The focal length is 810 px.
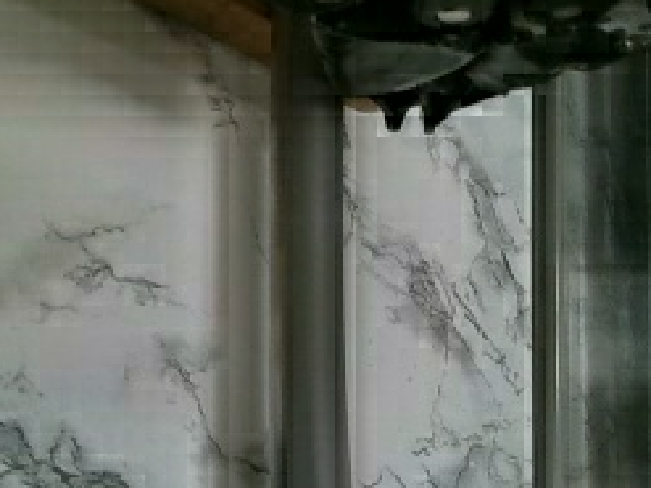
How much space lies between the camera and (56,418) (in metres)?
0.172

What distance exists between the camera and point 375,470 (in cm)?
24.6

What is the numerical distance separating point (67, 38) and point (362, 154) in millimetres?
100

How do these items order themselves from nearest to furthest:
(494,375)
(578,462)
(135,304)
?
(135,304) → (494,375) → (578,462)

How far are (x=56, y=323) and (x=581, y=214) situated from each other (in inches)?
8.61

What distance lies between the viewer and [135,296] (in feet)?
0.618

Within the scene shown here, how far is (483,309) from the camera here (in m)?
0.291

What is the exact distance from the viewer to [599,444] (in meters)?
0.316

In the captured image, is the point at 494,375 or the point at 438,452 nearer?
the point at 438,452

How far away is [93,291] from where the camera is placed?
0.591ft

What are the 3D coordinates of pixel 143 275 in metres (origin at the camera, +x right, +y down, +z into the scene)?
(-0.043, 0.007, 0.190)

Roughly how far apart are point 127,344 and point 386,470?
0.333 feet

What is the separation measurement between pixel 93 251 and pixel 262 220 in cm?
5.2

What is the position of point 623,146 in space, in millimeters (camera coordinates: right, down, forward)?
(115, -38, 324)

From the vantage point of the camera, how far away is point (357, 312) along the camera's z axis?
0.244 m

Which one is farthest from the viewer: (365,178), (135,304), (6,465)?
(365,178)

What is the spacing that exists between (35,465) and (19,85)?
0.265ft

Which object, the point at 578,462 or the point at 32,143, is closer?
the point at 32,143

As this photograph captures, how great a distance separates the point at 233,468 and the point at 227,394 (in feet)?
0.062

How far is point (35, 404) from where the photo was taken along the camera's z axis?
16.9 centimetres

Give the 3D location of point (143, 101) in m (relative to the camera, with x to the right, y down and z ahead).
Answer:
(-0.043, -0.034, 0.193)

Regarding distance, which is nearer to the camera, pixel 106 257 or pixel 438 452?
pixel 106 257

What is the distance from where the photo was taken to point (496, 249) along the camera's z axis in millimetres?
299
